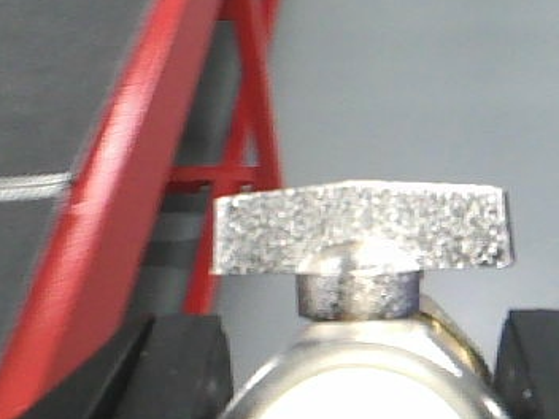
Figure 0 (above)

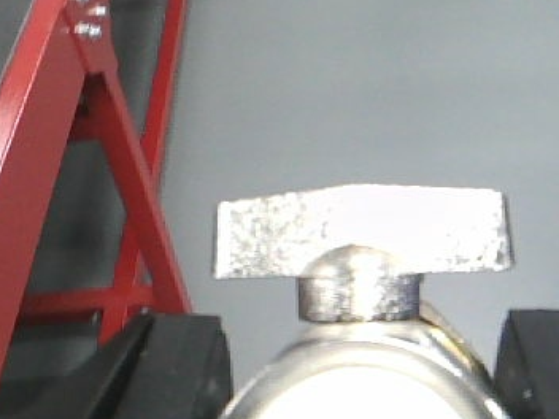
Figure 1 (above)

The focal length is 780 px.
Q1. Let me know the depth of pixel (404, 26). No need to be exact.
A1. 1.96 m

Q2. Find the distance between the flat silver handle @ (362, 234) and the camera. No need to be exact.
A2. 0.15 m

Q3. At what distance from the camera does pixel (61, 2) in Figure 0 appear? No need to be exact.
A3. 0.85 m

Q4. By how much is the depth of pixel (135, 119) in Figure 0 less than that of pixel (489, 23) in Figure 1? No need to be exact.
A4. 1.24 m

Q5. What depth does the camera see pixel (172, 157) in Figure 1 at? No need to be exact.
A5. 1.73 m

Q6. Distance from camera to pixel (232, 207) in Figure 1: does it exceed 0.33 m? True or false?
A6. False

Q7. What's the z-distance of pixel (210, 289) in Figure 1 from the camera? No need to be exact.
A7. 1.47 m

